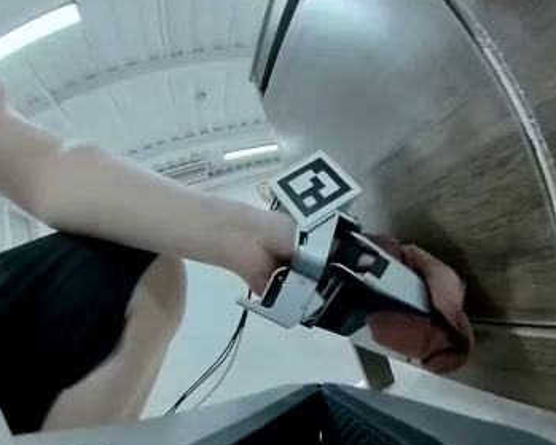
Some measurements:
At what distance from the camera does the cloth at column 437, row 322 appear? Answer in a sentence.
I'd say 162 mm.
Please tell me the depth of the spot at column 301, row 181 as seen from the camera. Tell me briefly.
Roughly 221 mm from the viewpoint.
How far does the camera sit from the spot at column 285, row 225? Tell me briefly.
Maybe 214 mm.
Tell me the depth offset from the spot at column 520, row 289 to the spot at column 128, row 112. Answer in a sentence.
I'd say 2913 mm.
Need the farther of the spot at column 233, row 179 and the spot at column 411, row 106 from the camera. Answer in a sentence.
The spot at column 233, row 179 lies farther out.
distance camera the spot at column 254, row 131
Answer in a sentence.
It's about 4410 mm away.
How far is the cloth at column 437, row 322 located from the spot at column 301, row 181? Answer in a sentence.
It's about 174 mm.
